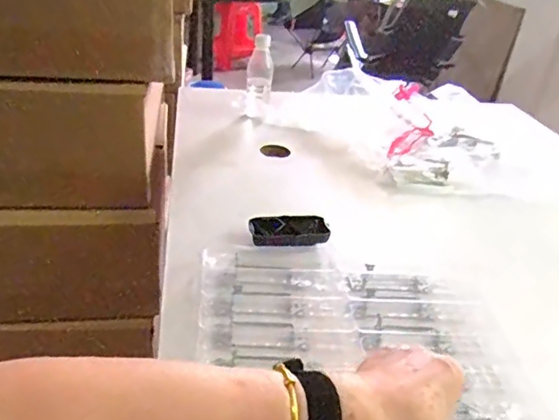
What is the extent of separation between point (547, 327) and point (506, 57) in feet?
7.527

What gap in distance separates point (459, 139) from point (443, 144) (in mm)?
39

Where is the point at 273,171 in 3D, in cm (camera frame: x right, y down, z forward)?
(-1.1, -6.9, 93.1)

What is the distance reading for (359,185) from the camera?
89.9cm

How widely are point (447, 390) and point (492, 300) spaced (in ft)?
1.153

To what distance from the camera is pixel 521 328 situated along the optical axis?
64.8 centimetres

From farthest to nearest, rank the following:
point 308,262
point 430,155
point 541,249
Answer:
point 430,155, point 541,249, point 308,262

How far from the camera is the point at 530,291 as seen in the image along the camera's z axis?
723mm

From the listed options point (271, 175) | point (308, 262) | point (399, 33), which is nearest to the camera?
point (308, 262)

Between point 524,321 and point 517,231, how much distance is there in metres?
0.210

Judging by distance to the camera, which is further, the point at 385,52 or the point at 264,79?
the point at 385,52

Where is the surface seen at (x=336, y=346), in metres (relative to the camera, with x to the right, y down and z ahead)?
(0.061, 0.145, 0.550)

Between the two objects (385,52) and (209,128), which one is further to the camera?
(385,52)

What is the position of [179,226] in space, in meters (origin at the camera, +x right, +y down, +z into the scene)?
(-0.143, 0.024, 0.738)

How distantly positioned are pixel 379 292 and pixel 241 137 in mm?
519

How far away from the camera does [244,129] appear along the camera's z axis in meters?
1.071

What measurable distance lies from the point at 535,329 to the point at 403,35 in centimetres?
199.2

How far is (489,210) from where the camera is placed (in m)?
0.872

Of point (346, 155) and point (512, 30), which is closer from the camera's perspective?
point (346, 155)

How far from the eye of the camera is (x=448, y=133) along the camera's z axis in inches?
42.05

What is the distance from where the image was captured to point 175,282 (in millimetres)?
635

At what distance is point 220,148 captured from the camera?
3.217 feet

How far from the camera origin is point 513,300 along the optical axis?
695 mm
